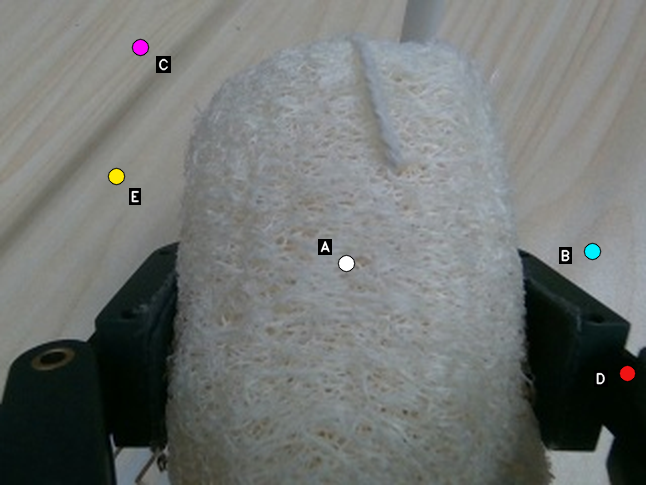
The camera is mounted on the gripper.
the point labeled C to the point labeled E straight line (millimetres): 60
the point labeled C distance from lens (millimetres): 173
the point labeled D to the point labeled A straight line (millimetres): 48
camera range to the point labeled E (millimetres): 151
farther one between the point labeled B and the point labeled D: point labeled B
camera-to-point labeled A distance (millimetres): 53
